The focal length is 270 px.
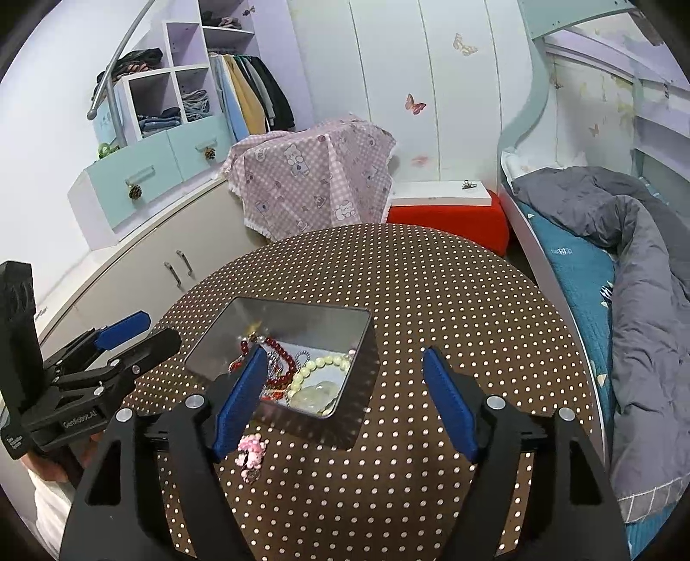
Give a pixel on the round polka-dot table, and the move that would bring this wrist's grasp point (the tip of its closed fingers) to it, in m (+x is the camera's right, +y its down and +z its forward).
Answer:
(453, 294), offset (0.125, -0.022, 0.159)

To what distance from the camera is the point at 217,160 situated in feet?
3.323

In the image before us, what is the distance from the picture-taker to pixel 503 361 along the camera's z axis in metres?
0.206

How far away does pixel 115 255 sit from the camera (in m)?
0.562

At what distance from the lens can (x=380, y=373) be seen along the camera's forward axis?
0.229m

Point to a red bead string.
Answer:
(283, 352)

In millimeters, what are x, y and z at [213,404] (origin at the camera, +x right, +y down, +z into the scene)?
(-42, 40, 72)

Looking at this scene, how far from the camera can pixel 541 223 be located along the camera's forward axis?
857 millimetres

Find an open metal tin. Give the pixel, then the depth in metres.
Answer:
(345, 319), 0.217 metres

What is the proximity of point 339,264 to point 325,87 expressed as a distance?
1.452m

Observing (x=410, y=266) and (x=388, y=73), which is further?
(x=388, y=73)

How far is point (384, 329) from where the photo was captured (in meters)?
0.270

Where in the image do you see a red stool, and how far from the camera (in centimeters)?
(449,218), 127.1 centimeters

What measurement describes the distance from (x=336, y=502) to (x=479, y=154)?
5.535 ft

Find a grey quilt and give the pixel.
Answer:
(638,281)

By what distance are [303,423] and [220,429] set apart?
0.348 feet

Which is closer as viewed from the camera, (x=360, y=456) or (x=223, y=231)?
(x=360, y=456)

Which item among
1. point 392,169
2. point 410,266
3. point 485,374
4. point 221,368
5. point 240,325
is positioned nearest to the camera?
point 485,374

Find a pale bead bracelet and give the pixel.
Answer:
(319, 364)

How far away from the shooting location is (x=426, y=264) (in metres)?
0.341

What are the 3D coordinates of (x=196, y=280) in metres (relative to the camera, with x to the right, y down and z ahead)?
(-0.538, -0.005, 0.870)

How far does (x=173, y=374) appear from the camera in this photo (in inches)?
10.40

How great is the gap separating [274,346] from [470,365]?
19.6 cm
